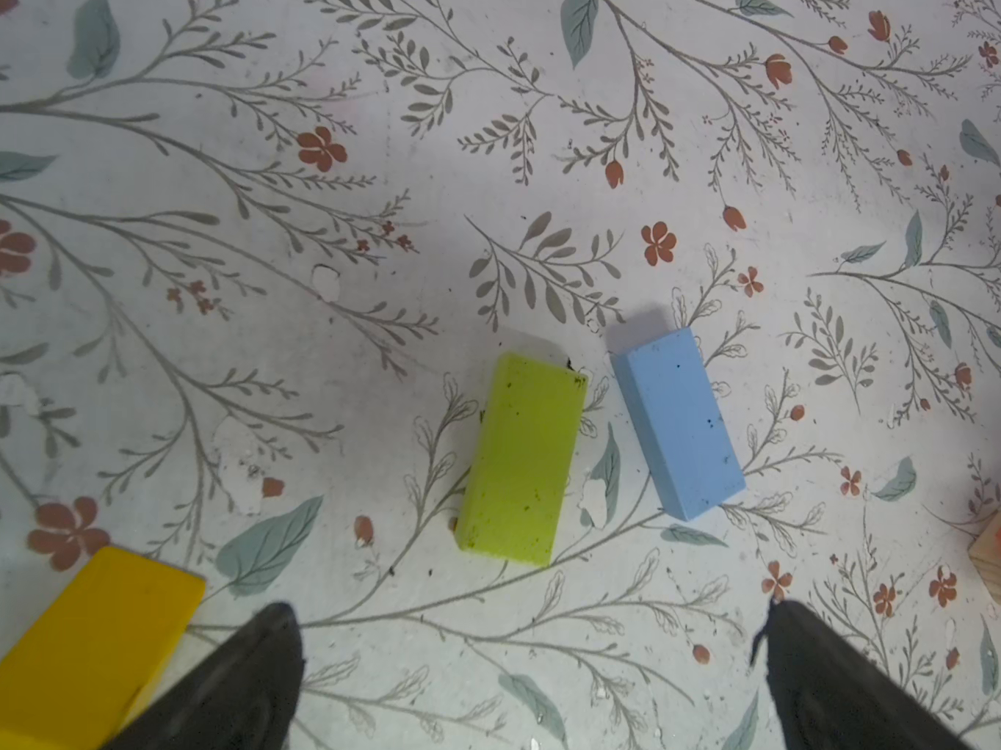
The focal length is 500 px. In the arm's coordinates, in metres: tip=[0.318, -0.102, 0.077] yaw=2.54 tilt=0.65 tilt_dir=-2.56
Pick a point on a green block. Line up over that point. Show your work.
Green block: at (515, 492)
Where the gripper would land: (480, 551)
Gap right in the picture ≈ 0.012 m
Gap up in the picture ≈ 0.017 m
Picture right, in the arm's axes = (cos(yaw), sin(yaw)) = (cos(2.54), sin(2.54)) = (-0.824, 0.566)
Picture up, in the arm's axes = (-sin(yaw), cos(yaw)) = (-0.566, -0.824)
Move = gap right × picture right + gap up × picture up = 0.012 × (-0.824, 0.566) + 0.017 × (-0.566, -0.824) = (-0.020, -0.007) m
Target = tip + move = (0.318, -0.102) + (-0.020, -0.007) = (0.298, -0.109) m
Length of the move = √((-0.020)² + (-0.007)²) = 0.021 m
Lined up to begin with (within 0.02 m)? 0.021 ≥ 0.02, so no
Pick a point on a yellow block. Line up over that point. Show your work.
Yellow block: at (69, 685)
Where the gripper would land: (480, 551)
Gap right in the picture ≈ -0.097 m
Gap up in the picture ≈ -0.019 m
Picture right, in the arm's axes = (cos(yaw), sin(yaw)) = (cos(2.54), sin(2.54)) = (-0.824, 0.566)
Picture up, in the arm's axes = (-sin(yaw), cos(yaw)) = (-0.566, -0.824)
Move = gap right × picture right + gap up × picture up = -0.097 × (-0.824, 0.566) + (-0.019) × (-0.566, -0.824) = (0.091, -0.039) m
Target = tip + move = (0.318, -0.102) + (0.091, -0.039) = (0.409, -0.141) m
Length of the move = √(0.091² + (-0.039)²) = 0.099 m
Lined up to begin with (within 0.02 m)? 0.099 ≥ 0.02, so no
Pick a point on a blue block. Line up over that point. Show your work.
Blue block: at (662, 376)
Where the gripper would land: (480, 551)
Gap right in the picture ≈ 0.066 m
Gap up in the picture ≈ 0.052 m
Picture right, in the arm's axes = (cos(yaw), sin(yaw)) = (cos(2.54), sin(2.54)) = (-0.824, 0.566)
Picture up, in the arm's axes = (-sin(yaw), cos(yaw)) = (-0.566, -0.824)
Move = gap right × picture right + gap up × picture up = 0.066 × (-0.824, 0.566) + 0.052 × (-0.566, -0.824) = (-0.084, -0.005) m
Target = tip + move = (0.318, -0.102) + (-0.084, -0.005) = (0.234, -0.107) m
Length of the move = √((-0.084)² + (-0.005)²) = 0.084 m
Lined up to begin with (within 0.02 m)? 0.084 ≥ 0.02, so no
